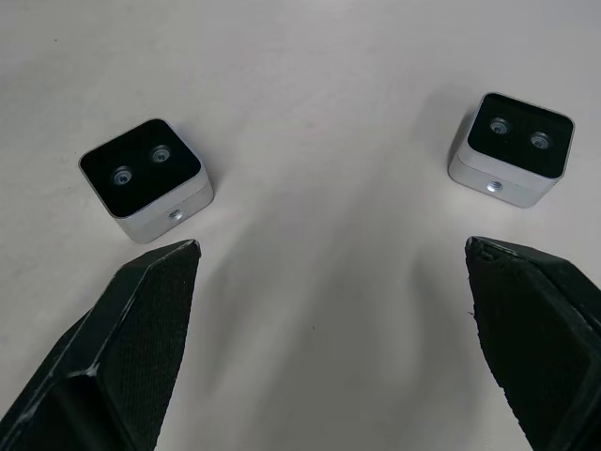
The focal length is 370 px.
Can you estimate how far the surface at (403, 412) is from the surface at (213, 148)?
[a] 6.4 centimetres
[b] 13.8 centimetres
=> [b] 13.8 centimetres
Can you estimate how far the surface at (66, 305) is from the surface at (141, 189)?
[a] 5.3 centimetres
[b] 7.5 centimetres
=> [a] 5.3 centimetres
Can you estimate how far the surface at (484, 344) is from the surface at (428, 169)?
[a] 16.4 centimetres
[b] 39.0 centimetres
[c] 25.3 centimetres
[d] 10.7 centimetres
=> [d] 10.7 centimetres
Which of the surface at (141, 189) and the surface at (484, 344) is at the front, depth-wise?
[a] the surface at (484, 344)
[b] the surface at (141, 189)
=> [a] the surface at (484, 344)
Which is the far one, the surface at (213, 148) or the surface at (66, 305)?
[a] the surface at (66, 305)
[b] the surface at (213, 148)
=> [b] the surface at (213, 148)
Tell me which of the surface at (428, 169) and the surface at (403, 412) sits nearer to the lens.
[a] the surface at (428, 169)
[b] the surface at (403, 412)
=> [b] the surface at (403, 412)
